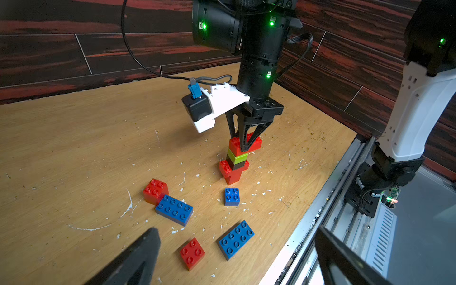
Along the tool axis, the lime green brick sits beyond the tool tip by 213 mm.
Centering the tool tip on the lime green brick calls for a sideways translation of 8 mm to the right.
